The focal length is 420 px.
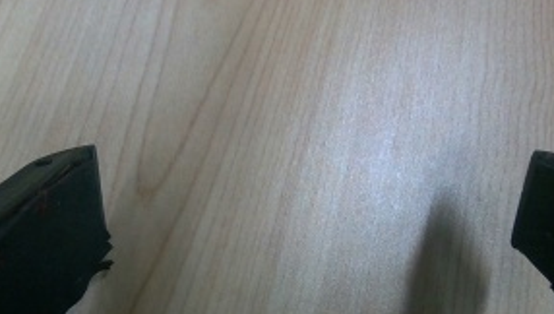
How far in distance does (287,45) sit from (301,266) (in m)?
0.06

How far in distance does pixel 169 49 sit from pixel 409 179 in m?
0.07

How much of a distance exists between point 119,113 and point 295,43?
0.169 ft

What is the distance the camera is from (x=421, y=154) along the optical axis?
11.4 cm

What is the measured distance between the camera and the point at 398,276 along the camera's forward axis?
0.342 ft

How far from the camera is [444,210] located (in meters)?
0.11

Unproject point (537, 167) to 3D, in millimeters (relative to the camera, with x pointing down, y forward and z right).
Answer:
(2, 81, 50)

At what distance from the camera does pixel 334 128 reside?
11.2 cm

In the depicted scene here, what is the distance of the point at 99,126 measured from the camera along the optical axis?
10.6cm

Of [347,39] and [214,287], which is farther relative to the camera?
[347,39]

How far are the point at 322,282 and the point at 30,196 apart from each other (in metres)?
0.07

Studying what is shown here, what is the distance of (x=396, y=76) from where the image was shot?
119 millimetres

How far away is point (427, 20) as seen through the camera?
0.412ft

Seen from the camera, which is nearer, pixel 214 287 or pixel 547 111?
pixel 214 287

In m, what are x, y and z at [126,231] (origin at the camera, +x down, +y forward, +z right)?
(0.018, 0.099, -0.036)

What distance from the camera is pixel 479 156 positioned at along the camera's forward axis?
0.379 feet

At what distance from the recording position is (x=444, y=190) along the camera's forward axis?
112mm

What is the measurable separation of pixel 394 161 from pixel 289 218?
0.105 ft

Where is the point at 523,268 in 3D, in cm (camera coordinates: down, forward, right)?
(2.8, 10.9, 6.3)

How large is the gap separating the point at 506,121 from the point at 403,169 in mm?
35
